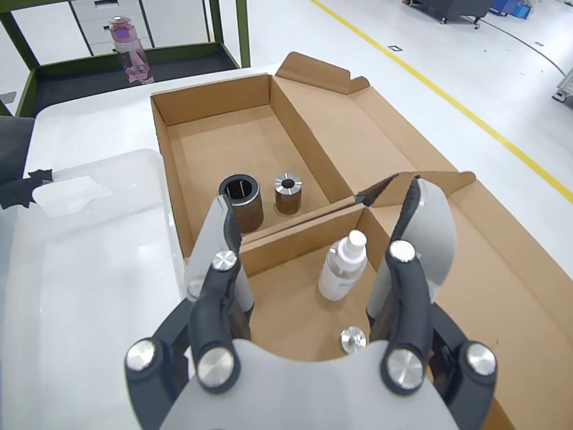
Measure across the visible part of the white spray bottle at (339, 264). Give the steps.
Physical size ~ 3.9 cm
Endpoints: (325, 259), (363, 272)
Apparent size = sqrt((363 - 325)**2 + (272 - 259)**2) = 40 px
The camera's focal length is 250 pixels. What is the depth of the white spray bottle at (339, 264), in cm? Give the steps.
Depth = focal length * physical size / apparent size = 250 * 3.9 / 40 = 24.4 cm
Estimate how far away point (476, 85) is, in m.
2.058
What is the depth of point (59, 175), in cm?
26.8
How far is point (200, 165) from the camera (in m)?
0.416
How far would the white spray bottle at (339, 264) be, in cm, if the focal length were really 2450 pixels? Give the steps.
Depth = focal length * physical size / apparent size = 2450 * 3.9 / 40 = 238.9 cm
